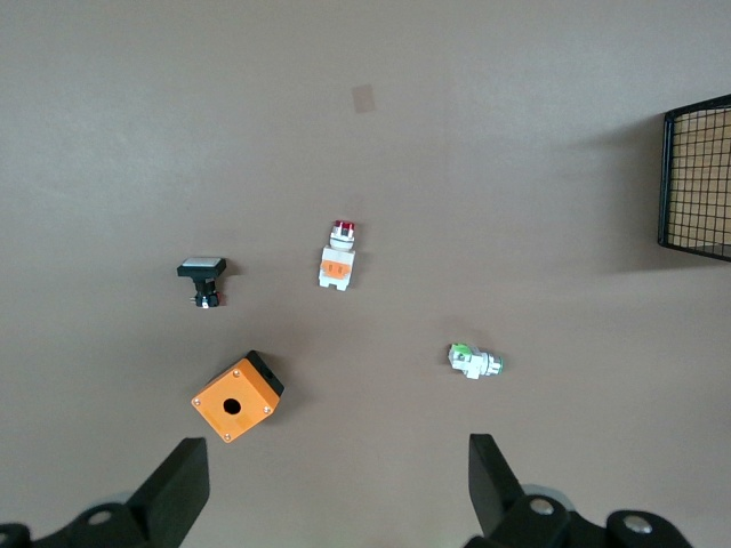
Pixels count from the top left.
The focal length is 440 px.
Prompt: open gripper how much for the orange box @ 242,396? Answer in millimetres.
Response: 97 mm

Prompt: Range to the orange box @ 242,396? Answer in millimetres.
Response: 535 mm

